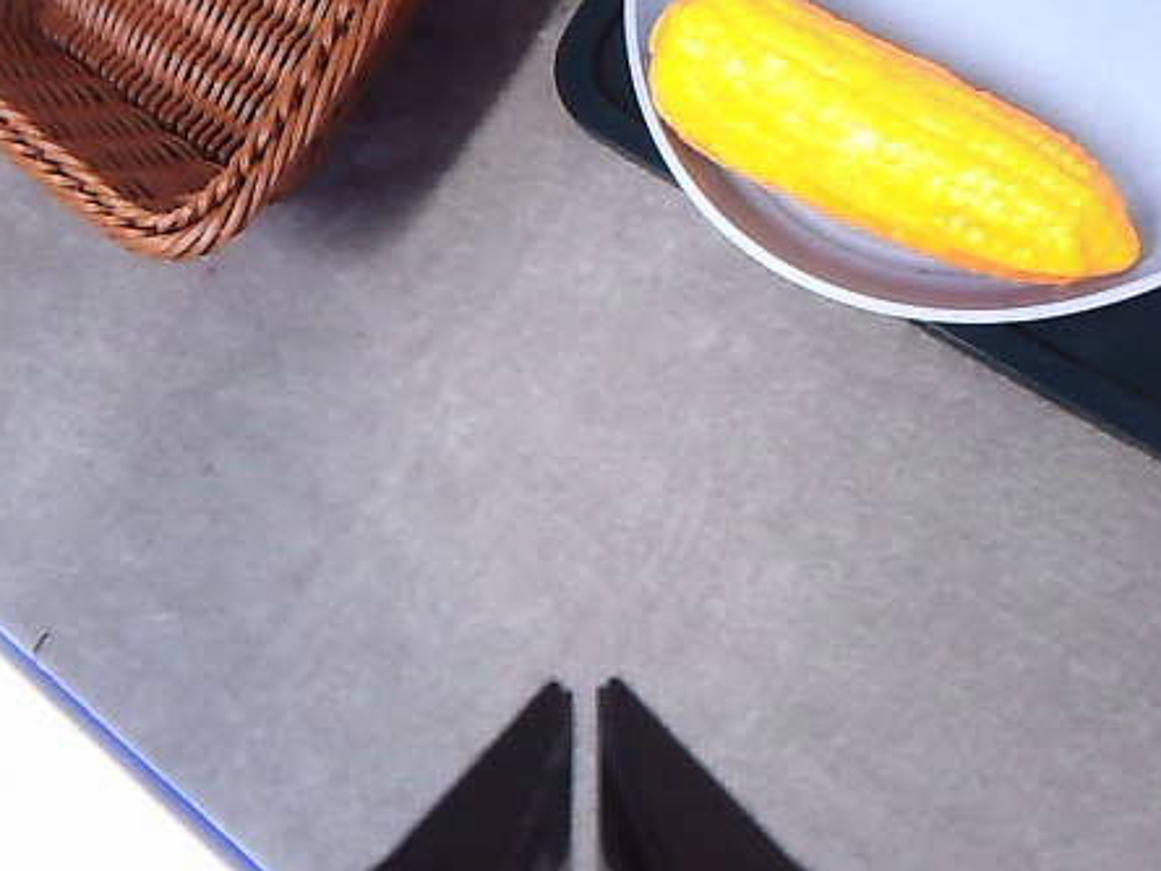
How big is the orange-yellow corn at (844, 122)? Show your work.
Actual size ≈ 13.8 cm
Edge pixels: (655, 25), (1126, 267)
Size in pixels = √((1126 - 655)² + (267 - 25)²) = 530 px
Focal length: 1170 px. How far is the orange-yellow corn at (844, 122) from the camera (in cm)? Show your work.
Depth = focal length × actual size / size in pixels = 1170 × 13.8 / 530 = 30.5 cm
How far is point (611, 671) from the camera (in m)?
0.344
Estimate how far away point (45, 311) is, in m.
0.425
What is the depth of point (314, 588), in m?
0.376
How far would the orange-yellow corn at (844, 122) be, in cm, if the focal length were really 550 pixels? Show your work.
Depth = focal length × actual size / size in pixels = 550 × 13.8 / 530 = 14.3 cm
